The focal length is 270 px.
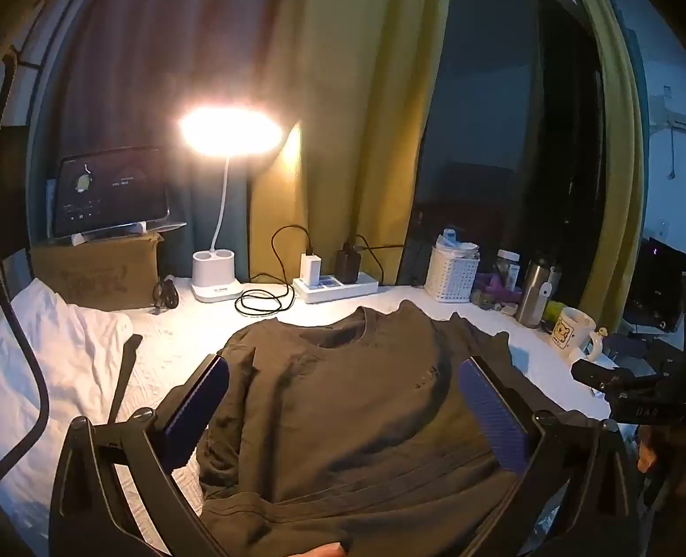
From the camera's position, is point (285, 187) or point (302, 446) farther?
point (285, 187)

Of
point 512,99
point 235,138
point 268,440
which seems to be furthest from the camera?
point 512,99

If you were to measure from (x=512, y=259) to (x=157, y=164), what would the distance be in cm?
87.4

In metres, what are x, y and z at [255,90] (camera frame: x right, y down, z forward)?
(-0.161, -0.343, 0.387)

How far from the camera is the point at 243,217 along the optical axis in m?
0.516

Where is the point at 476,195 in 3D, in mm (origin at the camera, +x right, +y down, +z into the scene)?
(398, -249, 713)

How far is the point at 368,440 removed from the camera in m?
0.249

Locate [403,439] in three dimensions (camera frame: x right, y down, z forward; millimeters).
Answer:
(68, 183, 262)

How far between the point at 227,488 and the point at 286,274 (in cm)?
47.9

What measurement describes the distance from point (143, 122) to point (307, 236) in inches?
17.46

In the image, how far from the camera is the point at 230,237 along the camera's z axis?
1.742 feet

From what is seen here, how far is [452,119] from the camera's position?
615mm

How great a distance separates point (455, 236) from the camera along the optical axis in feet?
1.963

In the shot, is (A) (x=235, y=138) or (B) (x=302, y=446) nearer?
(B) (x=302, y=446)

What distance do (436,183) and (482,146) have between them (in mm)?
240

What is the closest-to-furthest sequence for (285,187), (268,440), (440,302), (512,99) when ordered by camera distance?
(268,440) < (285,187) < (440,302) < (512,99)

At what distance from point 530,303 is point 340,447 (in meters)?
0.524

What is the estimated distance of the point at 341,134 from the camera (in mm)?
498

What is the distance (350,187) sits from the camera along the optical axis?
22.49 inches

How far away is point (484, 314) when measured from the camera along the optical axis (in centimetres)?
58.3

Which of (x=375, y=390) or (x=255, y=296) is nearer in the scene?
(x=375, y=390)

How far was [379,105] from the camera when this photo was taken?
47.9 centimetres

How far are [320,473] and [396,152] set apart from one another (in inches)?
22.00
